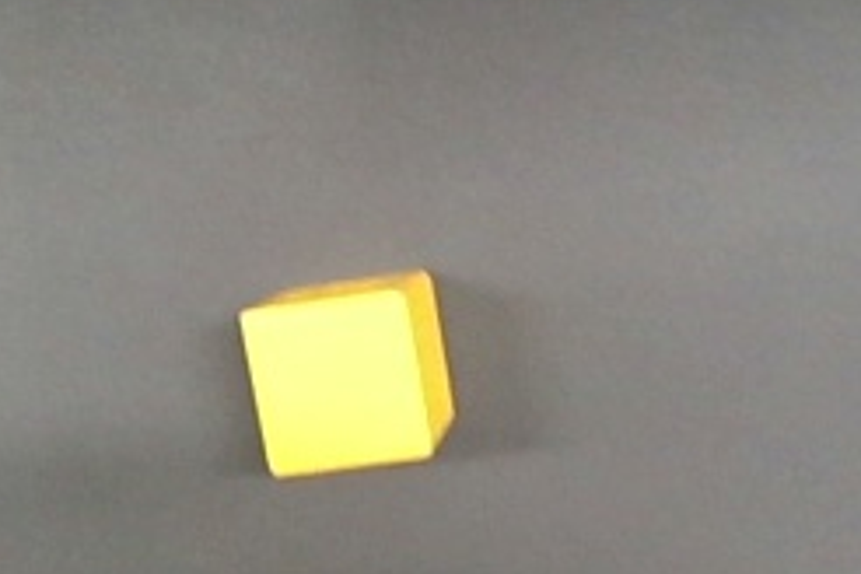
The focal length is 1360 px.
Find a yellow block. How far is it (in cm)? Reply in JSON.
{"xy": [344, 355], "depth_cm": 38.9}
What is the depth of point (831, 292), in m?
0.434
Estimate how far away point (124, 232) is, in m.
0.435
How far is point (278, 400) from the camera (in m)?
0.392
